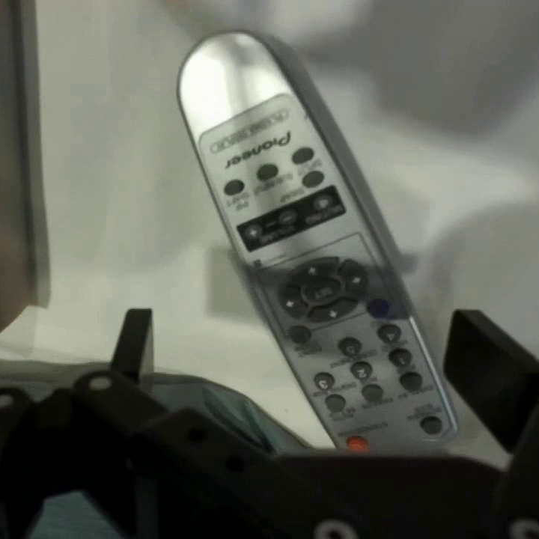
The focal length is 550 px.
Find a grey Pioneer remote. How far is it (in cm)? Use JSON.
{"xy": [295, 203], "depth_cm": 17.7}
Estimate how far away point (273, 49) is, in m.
0.179
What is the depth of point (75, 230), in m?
0.214
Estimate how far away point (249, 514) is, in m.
0.073
